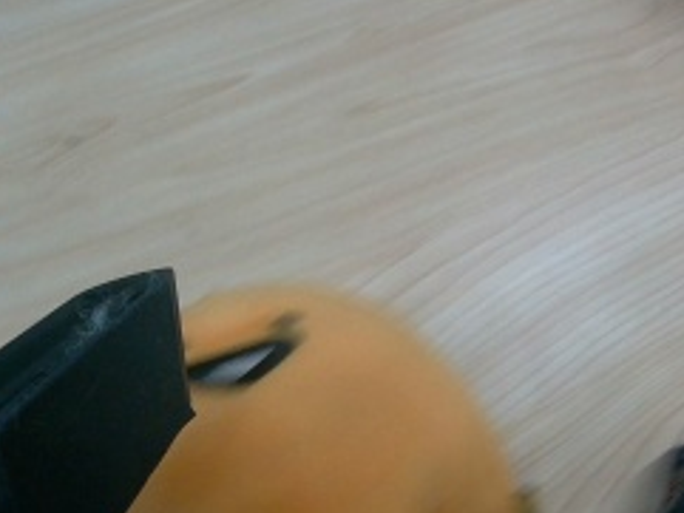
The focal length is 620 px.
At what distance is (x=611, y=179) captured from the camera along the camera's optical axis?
0.937ft

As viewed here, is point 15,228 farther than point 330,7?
No

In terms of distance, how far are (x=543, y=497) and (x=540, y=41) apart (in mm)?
260

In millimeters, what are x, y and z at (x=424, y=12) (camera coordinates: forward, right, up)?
(373, 50, 148)

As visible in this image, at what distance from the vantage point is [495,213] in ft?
0.92

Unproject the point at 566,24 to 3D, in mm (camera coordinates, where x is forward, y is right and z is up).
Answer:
(359, 135, 140)

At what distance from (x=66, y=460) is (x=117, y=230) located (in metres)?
0.24

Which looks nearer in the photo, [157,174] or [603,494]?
[603,494]

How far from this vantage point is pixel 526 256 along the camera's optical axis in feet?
0.87

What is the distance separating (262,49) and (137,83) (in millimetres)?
70

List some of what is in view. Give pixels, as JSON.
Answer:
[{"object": "toy", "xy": [324, 488]}]

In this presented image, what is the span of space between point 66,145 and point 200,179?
74 mm

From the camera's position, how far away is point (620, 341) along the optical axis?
236mm

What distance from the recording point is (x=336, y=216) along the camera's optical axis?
287 millimetres

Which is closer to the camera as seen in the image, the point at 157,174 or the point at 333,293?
the point at 333,293

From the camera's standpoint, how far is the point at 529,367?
0.23 m

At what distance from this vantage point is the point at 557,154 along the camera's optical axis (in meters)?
0.30

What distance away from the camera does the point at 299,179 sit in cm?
30.1
